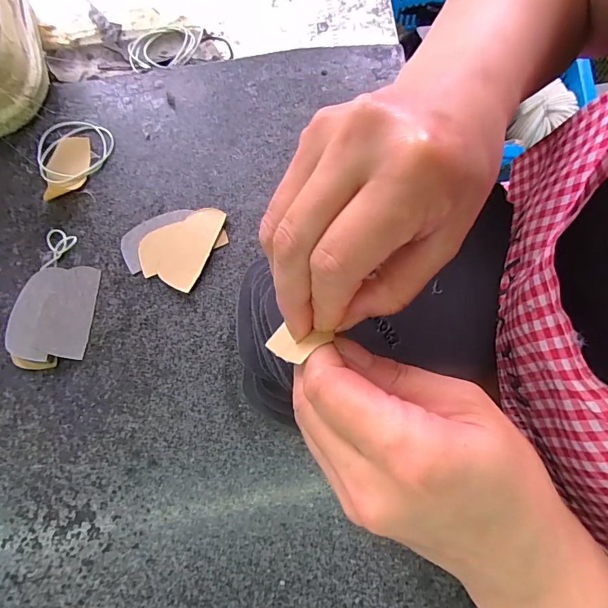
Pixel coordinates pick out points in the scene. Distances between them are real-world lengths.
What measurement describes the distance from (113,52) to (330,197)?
1.235 ft

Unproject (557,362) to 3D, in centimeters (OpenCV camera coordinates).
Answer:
(10.8, 2.5, 16.9)

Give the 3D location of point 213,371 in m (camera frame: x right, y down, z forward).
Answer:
(-0.067, 0.050, 0.294)

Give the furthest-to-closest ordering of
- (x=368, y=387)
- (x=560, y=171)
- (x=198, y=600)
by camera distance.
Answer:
1. (x=198, y=600)
2. (x=560, y=171)
3. (x=368, y=387)

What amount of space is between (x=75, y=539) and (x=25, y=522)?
1.49 inches

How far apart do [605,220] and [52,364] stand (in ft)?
1.16

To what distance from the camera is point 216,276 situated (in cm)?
31.0

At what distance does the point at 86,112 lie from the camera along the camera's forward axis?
1.139 ft

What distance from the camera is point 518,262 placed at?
0.746 ft

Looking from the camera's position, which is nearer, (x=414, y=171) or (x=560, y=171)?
(x=414, y=171)

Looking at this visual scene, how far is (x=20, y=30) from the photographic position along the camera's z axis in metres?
0.34

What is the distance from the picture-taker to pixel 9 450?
0.935 ft

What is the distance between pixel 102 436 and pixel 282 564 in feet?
0.50

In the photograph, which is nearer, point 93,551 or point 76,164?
point 93,551

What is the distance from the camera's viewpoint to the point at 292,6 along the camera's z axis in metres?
0.39

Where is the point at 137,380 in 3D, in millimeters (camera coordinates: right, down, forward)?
(-123, 56, 293)

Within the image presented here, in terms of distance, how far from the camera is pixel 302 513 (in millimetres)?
270

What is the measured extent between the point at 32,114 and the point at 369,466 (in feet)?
1.28

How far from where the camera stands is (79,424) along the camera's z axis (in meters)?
0.29

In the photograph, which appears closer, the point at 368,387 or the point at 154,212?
the point at 368,387

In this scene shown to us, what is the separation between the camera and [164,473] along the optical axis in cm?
27.9

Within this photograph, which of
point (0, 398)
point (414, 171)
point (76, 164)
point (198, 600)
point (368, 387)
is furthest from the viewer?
point (76, 164)

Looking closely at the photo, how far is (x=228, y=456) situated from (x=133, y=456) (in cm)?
6.8
